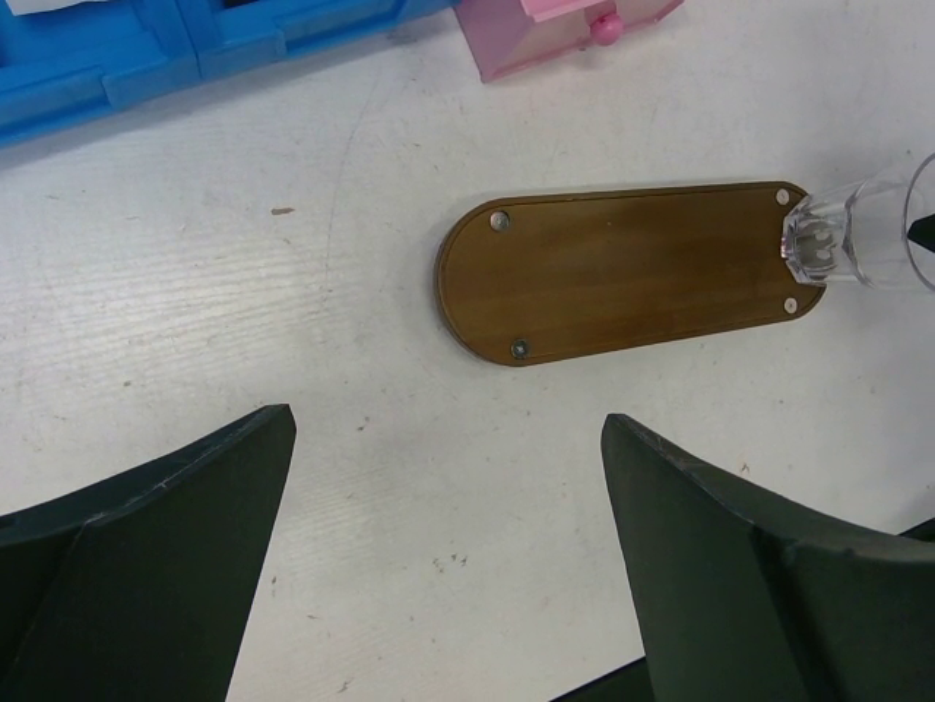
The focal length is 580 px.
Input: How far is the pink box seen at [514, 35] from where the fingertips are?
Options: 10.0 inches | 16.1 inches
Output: 10.0 inches
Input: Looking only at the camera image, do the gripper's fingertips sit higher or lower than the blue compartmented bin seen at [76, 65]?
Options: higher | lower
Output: lower
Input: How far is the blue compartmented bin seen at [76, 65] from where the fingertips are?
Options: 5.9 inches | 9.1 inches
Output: 9.1 inches
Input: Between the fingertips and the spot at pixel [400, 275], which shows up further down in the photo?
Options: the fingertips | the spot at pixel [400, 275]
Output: the fingertips
